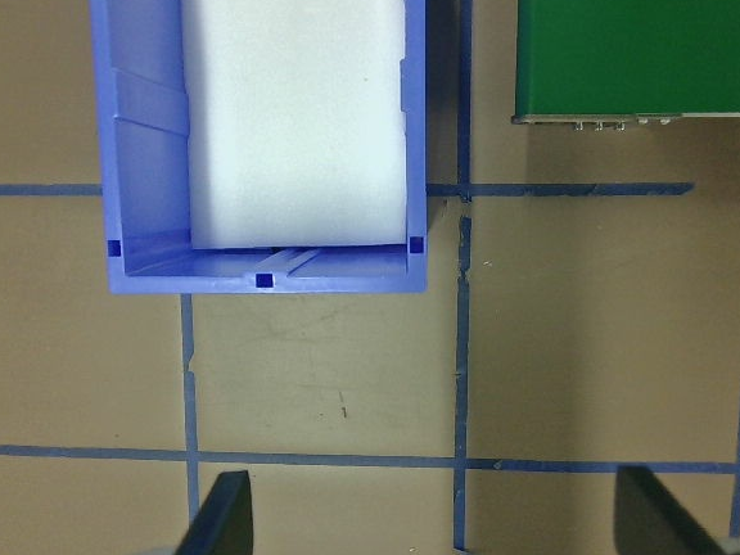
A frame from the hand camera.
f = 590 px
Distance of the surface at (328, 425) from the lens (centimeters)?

~53.1 centimeters.

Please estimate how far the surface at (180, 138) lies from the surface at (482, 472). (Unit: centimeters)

~37.6 centimeters.

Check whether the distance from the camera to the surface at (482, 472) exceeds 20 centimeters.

Yes.

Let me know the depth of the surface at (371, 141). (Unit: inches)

~18.0 inches.

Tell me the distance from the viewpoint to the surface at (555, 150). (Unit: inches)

~18.8 inches.

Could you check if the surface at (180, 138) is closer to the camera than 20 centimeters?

No.

